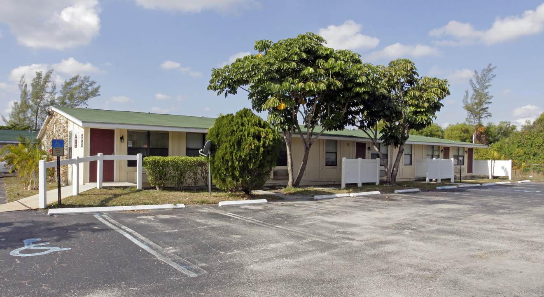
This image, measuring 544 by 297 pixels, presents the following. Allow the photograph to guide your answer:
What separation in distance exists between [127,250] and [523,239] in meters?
7.44

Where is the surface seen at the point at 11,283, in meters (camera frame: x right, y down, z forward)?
(-3.11, 1.61, 4.09)

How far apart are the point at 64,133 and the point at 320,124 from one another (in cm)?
1143

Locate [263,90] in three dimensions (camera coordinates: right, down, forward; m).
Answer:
(-0.35, -2.30, 13.68)

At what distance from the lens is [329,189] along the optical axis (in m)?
15.3

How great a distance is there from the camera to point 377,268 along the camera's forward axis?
4887 millimetres

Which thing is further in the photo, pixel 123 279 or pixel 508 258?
pixel 508 258

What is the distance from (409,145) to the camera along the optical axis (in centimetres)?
2205

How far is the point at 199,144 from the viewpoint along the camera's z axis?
1430 cm

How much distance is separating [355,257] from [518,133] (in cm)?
4262

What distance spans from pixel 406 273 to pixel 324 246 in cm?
163

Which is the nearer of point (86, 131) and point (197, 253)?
point (197, 253)

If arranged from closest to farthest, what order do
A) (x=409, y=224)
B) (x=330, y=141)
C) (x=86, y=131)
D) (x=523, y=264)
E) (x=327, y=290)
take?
(x=327, y=290)
(x=523, y=264)
(x=409, y=224)
(x=86, y=131)
(x=330, y=141)

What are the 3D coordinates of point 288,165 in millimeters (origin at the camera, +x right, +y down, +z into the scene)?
(724, 716, 14680)

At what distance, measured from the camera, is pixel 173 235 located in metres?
6.57

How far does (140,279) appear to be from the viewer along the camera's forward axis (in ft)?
14.1

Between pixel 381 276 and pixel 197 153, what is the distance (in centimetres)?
1078

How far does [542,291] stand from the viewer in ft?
13.6

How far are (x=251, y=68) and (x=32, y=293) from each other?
9999 mm

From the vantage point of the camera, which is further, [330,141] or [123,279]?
[330,141]

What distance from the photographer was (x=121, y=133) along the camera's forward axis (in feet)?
41.9

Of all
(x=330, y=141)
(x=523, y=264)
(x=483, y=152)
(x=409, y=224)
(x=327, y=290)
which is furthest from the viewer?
(x=483, y=152)

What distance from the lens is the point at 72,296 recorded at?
376 cm
